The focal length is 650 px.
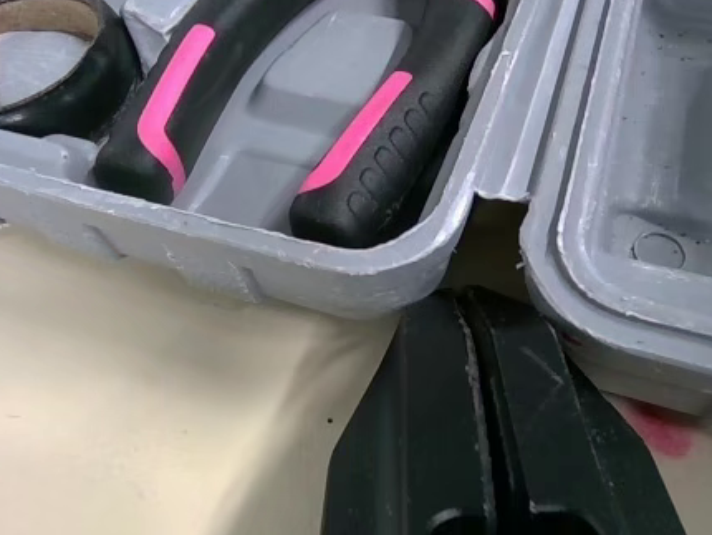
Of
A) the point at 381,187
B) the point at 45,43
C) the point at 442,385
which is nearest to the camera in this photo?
the point at 442,385

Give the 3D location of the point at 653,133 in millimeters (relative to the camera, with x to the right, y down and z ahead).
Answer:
(51, -23, 108)

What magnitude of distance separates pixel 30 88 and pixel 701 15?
125 millimetres

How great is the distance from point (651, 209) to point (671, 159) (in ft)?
0.04

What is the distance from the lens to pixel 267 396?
9.9cm

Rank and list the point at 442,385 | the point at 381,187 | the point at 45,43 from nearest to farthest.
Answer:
the point at 442,385, the point at 381,187, the point at 45,43

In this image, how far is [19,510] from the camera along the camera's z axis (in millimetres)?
96

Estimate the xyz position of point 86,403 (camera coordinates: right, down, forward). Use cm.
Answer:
(-4.1, 2.1, 10.3)

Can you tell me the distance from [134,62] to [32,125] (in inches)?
0.94

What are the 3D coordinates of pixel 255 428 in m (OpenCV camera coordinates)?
(-0.014, 0.024, 0.097)

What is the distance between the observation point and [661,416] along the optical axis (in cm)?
8.8

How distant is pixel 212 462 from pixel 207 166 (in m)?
0.05

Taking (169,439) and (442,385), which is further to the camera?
(169,439)

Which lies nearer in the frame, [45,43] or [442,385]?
[442,385]

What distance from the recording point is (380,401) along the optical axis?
0.229 ft

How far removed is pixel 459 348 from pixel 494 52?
5.1cm

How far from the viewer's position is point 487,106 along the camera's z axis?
89mm

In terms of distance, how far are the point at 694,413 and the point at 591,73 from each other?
49 mm

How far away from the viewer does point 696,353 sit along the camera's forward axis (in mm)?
68

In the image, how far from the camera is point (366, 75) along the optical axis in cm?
11.5

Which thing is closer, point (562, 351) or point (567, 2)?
point (562, 351)

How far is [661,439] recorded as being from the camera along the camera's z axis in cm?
8.6

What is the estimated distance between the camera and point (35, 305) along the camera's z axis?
11.5cm
